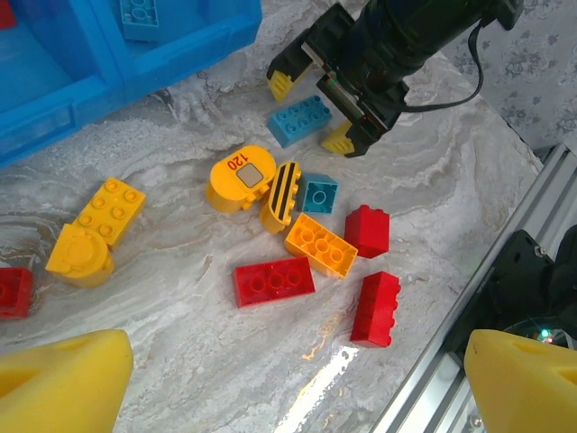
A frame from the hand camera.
<question>To land on the light blue brick at <299, 120>, should the red brick at <275, 280> move up or down on screen?
(A) up
(B) down</question>
<answer>A</answer>
<question>Looking from the light blue brick at <299, 120> in the image, is the orange brick at <320, 244> up or down?
(A) down
(B) up</question>
<answer>A</answer>
<question>Is my hand over to the left of the red brick at <275, 280>?
(A) No
(B) Yes</question>
<answer>A</answer>
<question>Based on this photo, does the orange brick at <320, 244> appear right of the end effector?
(A) No
(B) Yes</question>
<answer>B</answer>
